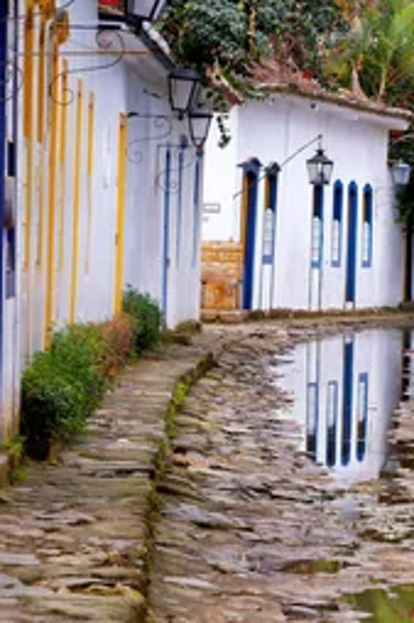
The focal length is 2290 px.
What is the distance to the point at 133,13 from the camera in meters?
15.7

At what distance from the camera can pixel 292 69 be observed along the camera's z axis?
37.0m

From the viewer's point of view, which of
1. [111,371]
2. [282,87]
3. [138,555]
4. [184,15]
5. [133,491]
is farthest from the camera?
[282,87]

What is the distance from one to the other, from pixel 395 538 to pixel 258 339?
61.6ft

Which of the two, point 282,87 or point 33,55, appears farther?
point 282,87

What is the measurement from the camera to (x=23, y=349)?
14031 mm

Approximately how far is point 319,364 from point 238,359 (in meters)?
1.07

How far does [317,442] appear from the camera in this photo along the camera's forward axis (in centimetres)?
1812

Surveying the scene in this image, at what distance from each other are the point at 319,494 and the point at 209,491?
0.88m

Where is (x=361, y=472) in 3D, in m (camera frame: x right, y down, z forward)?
(1.09, 1.13, 16.11)

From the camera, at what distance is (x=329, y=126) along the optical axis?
4074 cm

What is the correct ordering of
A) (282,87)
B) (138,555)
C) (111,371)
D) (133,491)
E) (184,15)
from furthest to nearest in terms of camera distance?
1. (282,87)
2. (184,15)
3. (111,371)
4. (133,491)
5. (138,555)

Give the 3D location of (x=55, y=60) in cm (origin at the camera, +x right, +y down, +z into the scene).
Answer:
(-101, -168, 1535)

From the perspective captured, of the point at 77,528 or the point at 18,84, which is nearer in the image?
the point at 77,528

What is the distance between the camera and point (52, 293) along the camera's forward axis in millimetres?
16128

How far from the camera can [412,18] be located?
149ft

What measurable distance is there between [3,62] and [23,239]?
165 cm

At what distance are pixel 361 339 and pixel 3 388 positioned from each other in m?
21.9

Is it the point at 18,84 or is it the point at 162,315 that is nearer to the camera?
the point at 18,84

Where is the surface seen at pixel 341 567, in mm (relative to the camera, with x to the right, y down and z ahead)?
(682, 1297, 11584)

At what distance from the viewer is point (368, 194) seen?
44.3m

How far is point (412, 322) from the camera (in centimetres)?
4257

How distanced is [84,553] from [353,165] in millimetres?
33373
